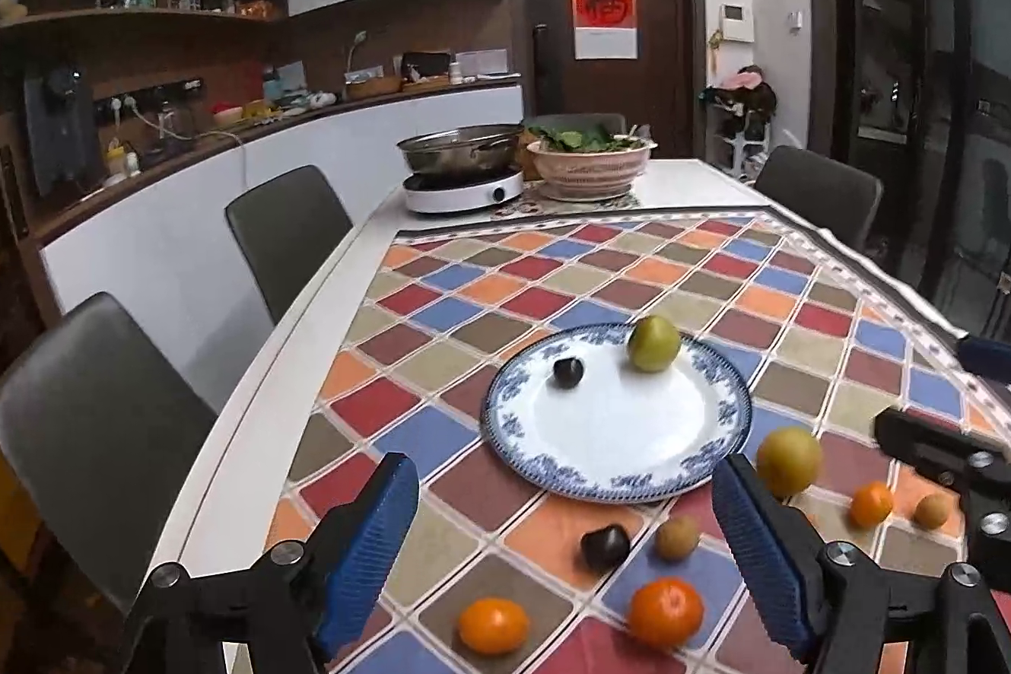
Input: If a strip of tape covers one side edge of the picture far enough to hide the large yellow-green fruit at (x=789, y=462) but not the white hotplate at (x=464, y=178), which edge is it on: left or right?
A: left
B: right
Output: B
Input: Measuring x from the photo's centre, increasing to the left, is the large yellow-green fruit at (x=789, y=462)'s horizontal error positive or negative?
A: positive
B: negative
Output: B
